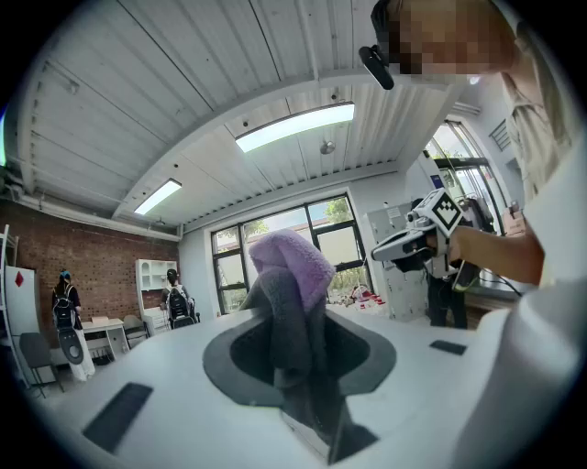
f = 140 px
between point (313, 117) and point (246, 128) which is further from camera point (246, 128)
Tell me the depth offset from point (218, 178) to point (361, 210). A rough figure will do. 0.5 meters
Between point (403, 260) and point (267, 182), which is at greater depth? point (267, 182)
distance from point (307, 196) to point (361, 210)? A rough figure will do. 1.1 meters
Taking depth into account, what's the distance between point (218, 178) and point (267, 182)? A rough figure will do. 0.9 meters
